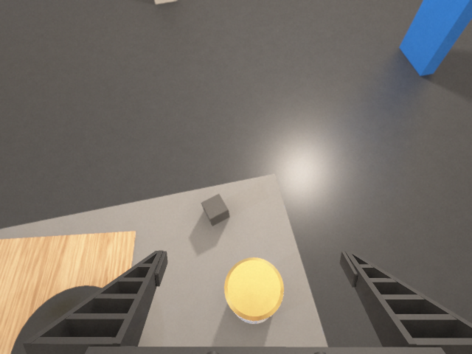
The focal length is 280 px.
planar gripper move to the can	1.0 cm right and 13.2 cm down
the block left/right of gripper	Left
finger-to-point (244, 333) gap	30.2 cm
